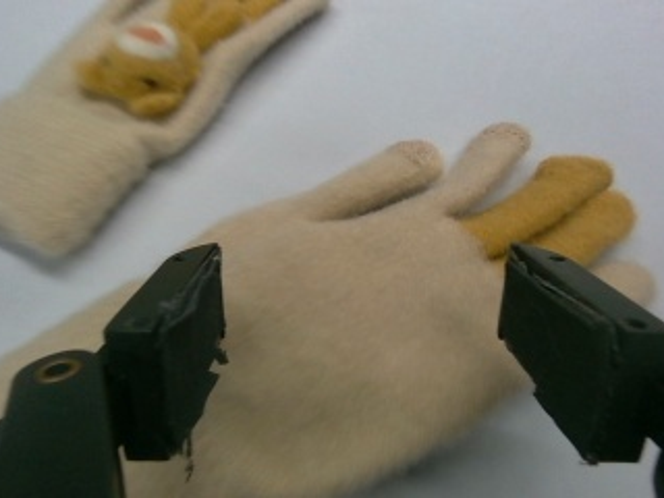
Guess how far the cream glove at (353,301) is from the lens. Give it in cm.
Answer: 13.5
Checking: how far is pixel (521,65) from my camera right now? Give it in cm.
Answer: 20.7
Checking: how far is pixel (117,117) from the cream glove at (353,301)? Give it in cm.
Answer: 11.4
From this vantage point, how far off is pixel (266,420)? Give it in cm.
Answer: 10.3
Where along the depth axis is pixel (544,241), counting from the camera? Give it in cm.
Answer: 14.5
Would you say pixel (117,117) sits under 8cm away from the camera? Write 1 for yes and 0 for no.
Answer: 0
